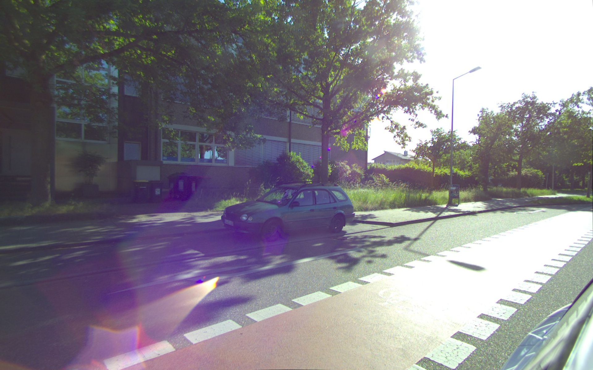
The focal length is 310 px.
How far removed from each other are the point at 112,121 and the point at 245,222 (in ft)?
36.5

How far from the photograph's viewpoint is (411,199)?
1782cm

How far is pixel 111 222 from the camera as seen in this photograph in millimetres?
8719

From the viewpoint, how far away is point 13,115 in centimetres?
1342

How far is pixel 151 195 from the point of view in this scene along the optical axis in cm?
1501

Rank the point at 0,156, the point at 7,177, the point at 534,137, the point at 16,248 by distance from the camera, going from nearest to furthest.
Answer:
1. the point at 16,248
2. the point at 7,177
3. the point at 0,156
4. the point at 534,137

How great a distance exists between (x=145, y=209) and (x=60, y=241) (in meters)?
5.21

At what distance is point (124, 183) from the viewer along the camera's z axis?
15.8 m

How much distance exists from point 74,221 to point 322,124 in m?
11.5

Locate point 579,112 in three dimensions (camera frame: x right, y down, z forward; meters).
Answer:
(27.33, -6.36, 29.19)

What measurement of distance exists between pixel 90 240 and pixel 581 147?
3736 centimetres

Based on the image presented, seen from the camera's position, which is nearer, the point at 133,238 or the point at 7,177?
the point at 133,238

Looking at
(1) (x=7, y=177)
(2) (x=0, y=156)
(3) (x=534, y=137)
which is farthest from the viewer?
(3) (x=534, y=137)

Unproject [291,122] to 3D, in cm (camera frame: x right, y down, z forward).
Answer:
(-7, -470, 2531)

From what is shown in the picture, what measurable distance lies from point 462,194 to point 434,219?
1179 centimetres

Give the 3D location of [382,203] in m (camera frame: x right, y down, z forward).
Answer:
(4.70, 1.11, 16.06)

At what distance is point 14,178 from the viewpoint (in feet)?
42.9

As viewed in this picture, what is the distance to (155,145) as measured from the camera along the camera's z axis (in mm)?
18489

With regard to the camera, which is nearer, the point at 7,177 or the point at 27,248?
the point at 27,248

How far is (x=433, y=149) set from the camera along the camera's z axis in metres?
24.3

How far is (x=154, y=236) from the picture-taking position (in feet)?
25.0

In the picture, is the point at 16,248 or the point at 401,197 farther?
the point at 401,197

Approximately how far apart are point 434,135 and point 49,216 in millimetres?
25094
